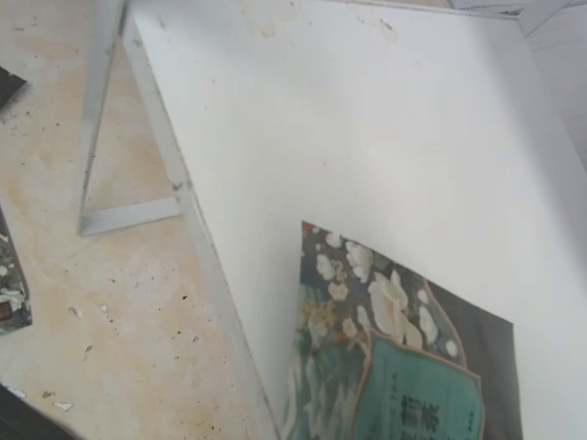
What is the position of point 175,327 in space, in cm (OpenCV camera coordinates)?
(-6.7, 5.8, 24.6)

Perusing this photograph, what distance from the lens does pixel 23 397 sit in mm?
205

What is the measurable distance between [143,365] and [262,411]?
6.23 inches

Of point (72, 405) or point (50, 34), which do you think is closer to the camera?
point (72, 405)

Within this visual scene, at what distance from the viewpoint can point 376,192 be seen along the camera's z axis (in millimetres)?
134

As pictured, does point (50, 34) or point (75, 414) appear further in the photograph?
point (50, 34)

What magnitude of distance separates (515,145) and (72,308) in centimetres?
22.7

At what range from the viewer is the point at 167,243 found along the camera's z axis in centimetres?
26.1

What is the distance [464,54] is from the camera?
18.5 cm

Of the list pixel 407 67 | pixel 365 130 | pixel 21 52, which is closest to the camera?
pixel 365 130

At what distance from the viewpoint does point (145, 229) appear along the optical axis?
0.844 feet

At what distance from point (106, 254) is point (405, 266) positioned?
0.18m

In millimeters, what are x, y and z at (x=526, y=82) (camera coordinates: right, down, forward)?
(113, -61, 202)

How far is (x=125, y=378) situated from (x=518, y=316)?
0.628 feet

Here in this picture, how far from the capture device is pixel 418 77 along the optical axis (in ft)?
0.54

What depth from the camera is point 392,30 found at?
16.6cm

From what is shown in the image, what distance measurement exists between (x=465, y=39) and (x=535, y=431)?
15.0 cm

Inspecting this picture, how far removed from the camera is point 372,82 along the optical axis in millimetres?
151

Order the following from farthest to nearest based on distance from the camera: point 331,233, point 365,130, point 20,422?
point 20,422 > point 365,130 > point 331,233

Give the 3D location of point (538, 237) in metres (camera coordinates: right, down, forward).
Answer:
(0.098, 0.007, 0.166)

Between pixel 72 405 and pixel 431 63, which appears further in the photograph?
pixel 72 405

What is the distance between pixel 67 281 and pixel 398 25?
19.8 centimetres

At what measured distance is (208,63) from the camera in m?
0.12
